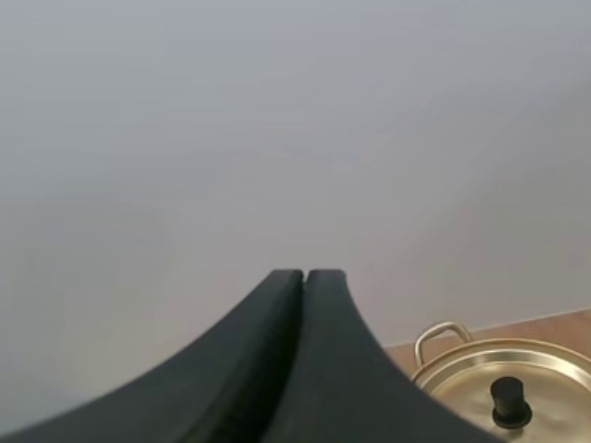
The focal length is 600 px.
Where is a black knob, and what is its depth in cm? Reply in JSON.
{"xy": [511, 413], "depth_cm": 40.3}
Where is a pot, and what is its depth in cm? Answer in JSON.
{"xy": [564, 416], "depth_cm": 41.0}
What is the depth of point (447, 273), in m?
0.61
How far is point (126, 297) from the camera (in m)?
0.60
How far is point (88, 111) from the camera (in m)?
0.53
